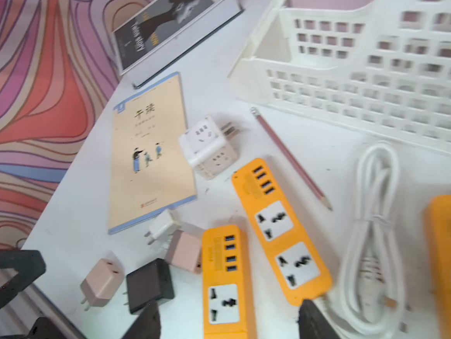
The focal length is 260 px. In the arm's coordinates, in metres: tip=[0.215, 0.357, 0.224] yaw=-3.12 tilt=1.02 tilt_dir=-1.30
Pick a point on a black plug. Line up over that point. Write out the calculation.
Black plug: at (150, 280)
Where the gripper would land: (307, 322)
Offset right in the picture ≈ -0.185 m
Offset up in the picture ≈ 0.041 m
Picture right, in the arm's axes = (cos(yaw), sin(yaw)) = (cos(-3.12), sin(-3.12)) = (-1.000, -0.022)
Picture up, in the arm's axes = (-sin(yaw), cos(yaw)) = (0.022, -1.000)
Move = offset right × picture right + offset up × picture up = -0.185 × (-1.000, -0.022) + 0.041 × (0.022, -1.000) = (0.186, -0.037) m
Target = tip + move = (0.215, 0.357) + (0.186, -0.037) = (0.401, 0.320) m
Distance to move = √(0.186² + (-0.037)²) = 0.190 m
Lined up to begin with (within 0.02 m)? 0.190 ≥ 0.02, so no
